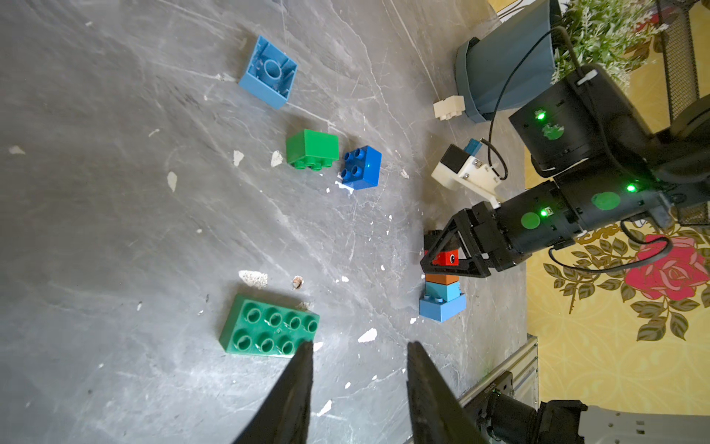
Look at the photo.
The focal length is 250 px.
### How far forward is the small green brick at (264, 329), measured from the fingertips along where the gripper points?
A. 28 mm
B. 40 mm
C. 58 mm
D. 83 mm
C. 58 mm

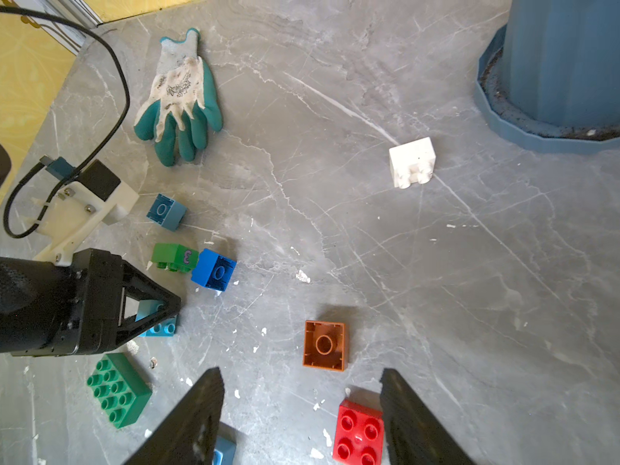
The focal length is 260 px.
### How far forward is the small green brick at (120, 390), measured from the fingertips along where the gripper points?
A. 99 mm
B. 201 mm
A. 99 mm

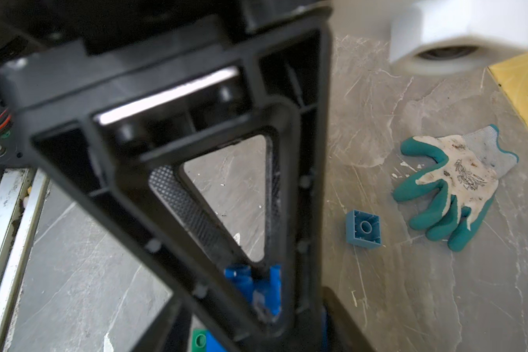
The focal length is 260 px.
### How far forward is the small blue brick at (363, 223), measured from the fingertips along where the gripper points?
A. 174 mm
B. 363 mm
A. 174 mm

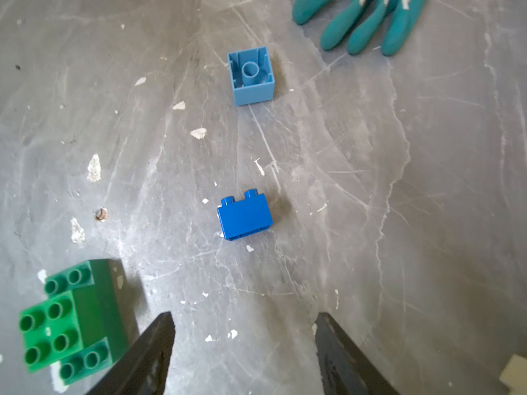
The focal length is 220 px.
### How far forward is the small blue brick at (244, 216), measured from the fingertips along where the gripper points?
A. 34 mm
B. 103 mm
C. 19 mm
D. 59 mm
D. 59 mm

